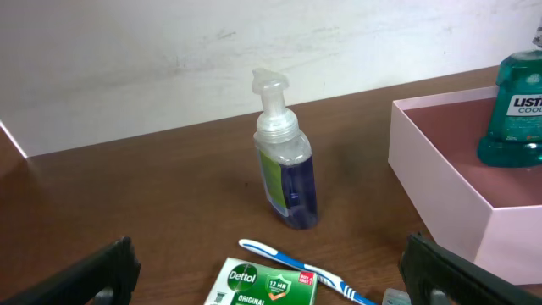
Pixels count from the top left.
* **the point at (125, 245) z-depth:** 8.8 centimeters
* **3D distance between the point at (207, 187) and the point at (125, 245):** 33.8 centimeters
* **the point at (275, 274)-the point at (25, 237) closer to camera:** the point at (275, 274)
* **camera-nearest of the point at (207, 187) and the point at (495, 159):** the point at (495, 159)
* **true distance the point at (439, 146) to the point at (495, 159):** 6.3 centimeters
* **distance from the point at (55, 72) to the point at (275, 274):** 60.4 centimeters
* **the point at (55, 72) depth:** 55.0 centimeters
